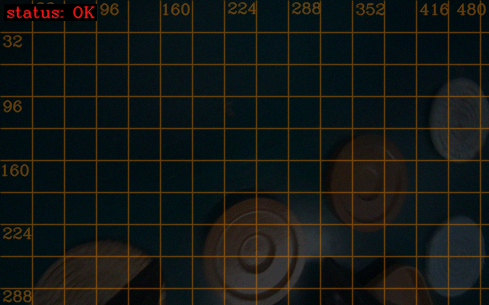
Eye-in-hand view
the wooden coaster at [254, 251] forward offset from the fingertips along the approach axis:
0.060 metres
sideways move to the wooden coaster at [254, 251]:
0.015 metres right
